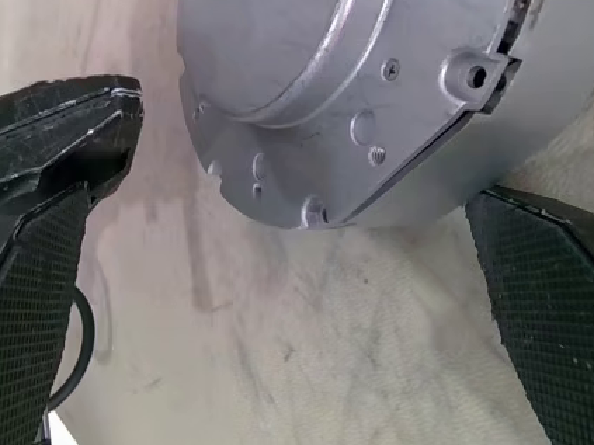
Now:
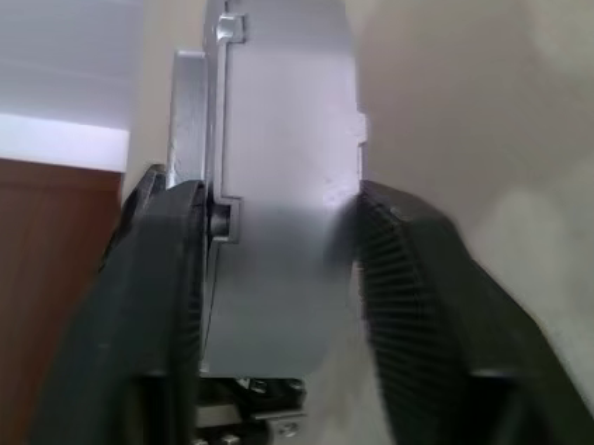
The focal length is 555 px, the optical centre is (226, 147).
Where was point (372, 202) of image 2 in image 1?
on the gripper
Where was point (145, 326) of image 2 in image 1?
on the gripper
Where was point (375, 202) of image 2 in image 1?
on the gripper
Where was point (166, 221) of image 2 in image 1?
on the gripper
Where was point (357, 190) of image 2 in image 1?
on the gripper
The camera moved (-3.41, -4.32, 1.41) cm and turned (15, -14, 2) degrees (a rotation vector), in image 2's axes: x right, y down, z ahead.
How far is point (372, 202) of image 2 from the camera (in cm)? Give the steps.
Match in image 1: it moves with the camera, so can't triangulate
Estimated depth ~ 8.6 cm
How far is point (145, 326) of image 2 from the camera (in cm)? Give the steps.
Match in image 1: it moves with the camera, so can't triangulate
Estimated depth ~ 6.2 cm
